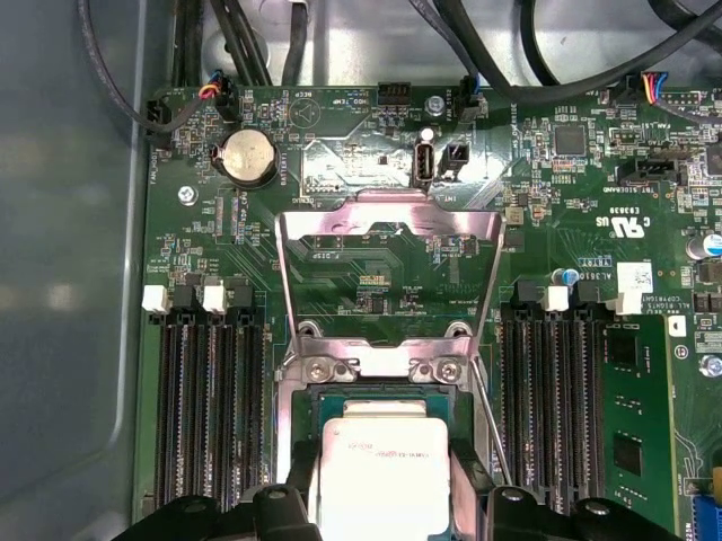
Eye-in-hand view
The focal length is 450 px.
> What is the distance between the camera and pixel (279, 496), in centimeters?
10.4 centimeters, roughly.
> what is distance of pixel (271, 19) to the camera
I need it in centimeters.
I'd say 19.5 centimeters.
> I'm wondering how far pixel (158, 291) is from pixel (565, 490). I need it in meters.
Looks like 0.157 meters.
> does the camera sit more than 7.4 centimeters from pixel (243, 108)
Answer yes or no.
Yes.
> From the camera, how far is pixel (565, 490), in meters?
Roughly 0.156 meters.
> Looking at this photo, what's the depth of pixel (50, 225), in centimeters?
Looks like 12.2 centimeters.
